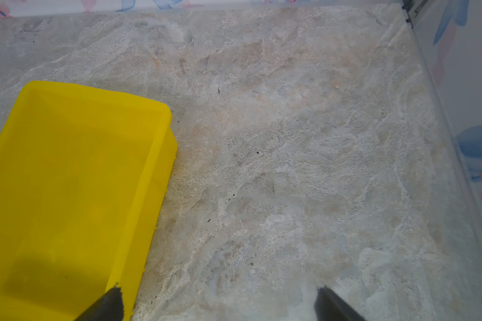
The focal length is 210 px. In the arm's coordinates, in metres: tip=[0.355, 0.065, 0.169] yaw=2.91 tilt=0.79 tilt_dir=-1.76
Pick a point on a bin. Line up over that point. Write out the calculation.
Bin: pixel (69, 189)
Spot straight below the gripper: (224, 272)
Gap right in the picture: about -0.208 m
Gap up in the picture: about 0.097 m
Picture right, in the arm's axes = (cos(yaw), sin(yaw)) = (cos(2.91), sin(2.91)) = (-0.973, 0.230)
Picture up, in the arm's axes = (-sin(yaw), cos(yaw)) = (-0.230, -0.973)
Move = gap right * picture right + gap up * picture up = -0.208 * (-0.973, 0.230) + 0.097 * (-0.230, -0.973) = (0.180, -0.142) m
New position = tip + move = (0.355, 0.065) + (0.180, -0.142) = (0.535, -0.077) m
Length of the move = sqrt(0.180^2 + (-0.142)^2) = 0.229 m
Lined up before the move (within 0.02 m)? 0.229 >= 0.02, so no
